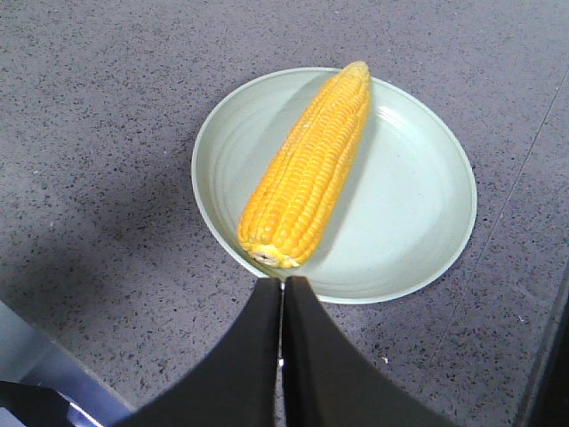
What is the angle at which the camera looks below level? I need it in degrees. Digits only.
59
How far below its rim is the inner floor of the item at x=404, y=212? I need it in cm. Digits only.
2.1
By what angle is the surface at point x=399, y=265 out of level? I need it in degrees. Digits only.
28
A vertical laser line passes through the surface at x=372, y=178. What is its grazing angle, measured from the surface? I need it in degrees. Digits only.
87
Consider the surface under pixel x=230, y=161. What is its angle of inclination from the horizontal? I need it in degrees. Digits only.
22
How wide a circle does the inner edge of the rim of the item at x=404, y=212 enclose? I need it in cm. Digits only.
18.8
